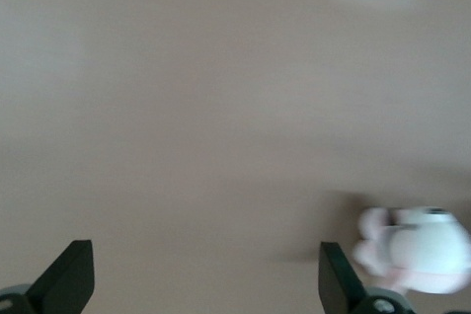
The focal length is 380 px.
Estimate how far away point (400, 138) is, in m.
0.64
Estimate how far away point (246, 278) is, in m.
0.61
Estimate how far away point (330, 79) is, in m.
0.61
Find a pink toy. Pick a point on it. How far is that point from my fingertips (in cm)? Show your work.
Where the fingertips would meet: pixel (206, 264), depth ≈ 16.4 cm
Pink toy: pixel (428, 254), depth ≈ 47.7 cm
Ahead = object depth - fingertip depth = 47.7 - 16.4 = 31.3 cm
Right of the fingertips ≈ 25.9 cm
Down from the fingertips ≈ 10.7 cm
Straight-line distance = √(ahead² + right² + down²) = √(31.3² + 25.9² + 10.7²) = 42.0 cm
